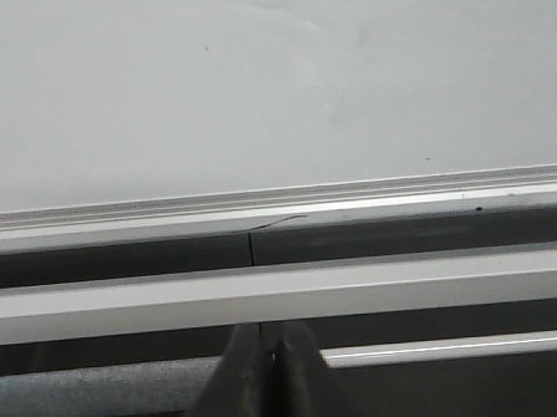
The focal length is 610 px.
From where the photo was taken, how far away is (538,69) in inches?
9.03

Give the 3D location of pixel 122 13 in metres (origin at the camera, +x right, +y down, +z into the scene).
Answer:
(-0.053, -0.067, 0.209)

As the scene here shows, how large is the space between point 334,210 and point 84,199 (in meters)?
0.10

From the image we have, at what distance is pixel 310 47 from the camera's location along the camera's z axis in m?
0.22

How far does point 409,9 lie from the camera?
0.21 m

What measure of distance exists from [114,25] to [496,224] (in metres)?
0.18

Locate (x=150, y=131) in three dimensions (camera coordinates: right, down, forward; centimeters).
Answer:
(-5.0, -3.0, 23.7)

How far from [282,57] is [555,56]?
100mm

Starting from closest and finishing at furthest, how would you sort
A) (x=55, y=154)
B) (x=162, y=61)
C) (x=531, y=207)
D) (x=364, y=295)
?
(x=162, y=61) → (x=55, y=154) → (x=531, y=207) → (x=364, y=295)

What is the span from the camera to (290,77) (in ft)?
0.74

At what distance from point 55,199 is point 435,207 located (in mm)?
159

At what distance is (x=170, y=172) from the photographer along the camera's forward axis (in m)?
0.25

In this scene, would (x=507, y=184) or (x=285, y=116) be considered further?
(x=507, y=184)

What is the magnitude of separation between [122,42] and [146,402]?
194mm

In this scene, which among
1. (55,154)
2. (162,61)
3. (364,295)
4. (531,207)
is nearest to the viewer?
(162,61)

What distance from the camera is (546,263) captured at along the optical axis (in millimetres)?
286

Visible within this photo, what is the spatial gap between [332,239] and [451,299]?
0.225ft

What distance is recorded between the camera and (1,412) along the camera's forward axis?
320mm

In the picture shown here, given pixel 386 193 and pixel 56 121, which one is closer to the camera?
pixel 56 121

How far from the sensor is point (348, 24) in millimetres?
215

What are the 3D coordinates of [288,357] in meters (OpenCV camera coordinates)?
(0.002, 0.023, 0.097)

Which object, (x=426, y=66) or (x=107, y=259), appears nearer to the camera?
(x=426, y=66)

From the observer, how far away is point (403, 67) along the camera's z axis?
22.6 cm
